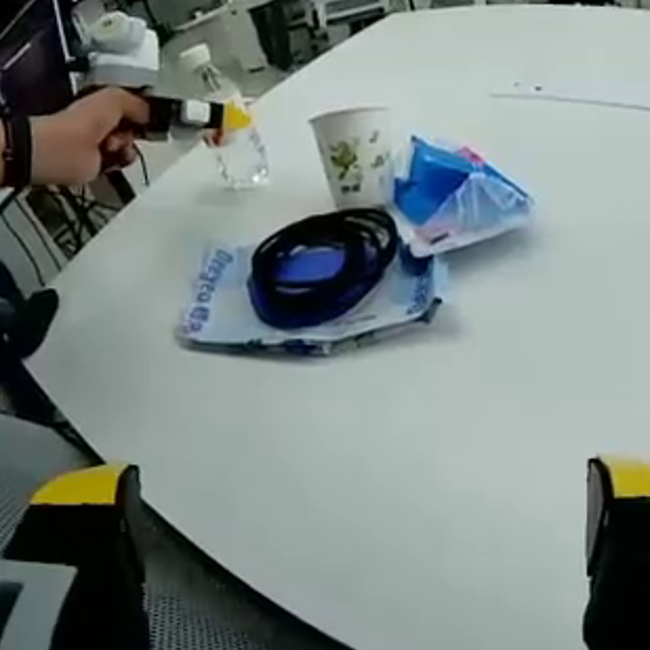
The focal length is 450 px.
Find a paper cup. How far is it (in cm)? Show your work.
Position in the image: (354, 139)
Edges: (348, 109), (362, 207)
Size in the image = √((362 − 348)² + (207 − 109)²) = 99 px
Physical size ≈ 7.9 cm
Distance from the camera = focal length × physical size / size in the image = 450 × 7.9 / 99 = 35.9 cm
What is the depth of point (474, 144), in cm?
43.6
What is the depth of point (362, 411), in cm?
25.3
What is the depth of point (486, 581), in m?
0.164
